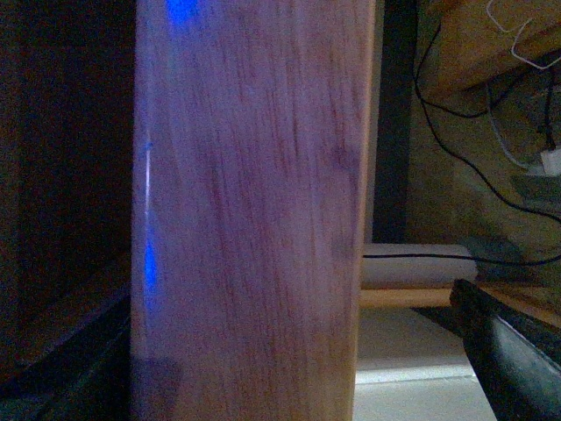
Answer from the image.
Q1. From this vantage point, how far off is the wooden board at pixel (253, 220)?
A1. 3 inches

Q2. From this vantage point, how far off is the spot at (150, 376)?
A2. 3 inches

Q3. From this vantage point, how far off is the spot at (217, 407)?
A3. 3 inches

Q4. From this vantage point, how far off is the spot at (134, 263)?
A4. 3 inches

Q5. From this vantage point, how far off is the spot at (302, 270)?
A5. 3 inches

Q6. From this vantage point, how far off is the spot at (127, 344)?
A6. 3 inches

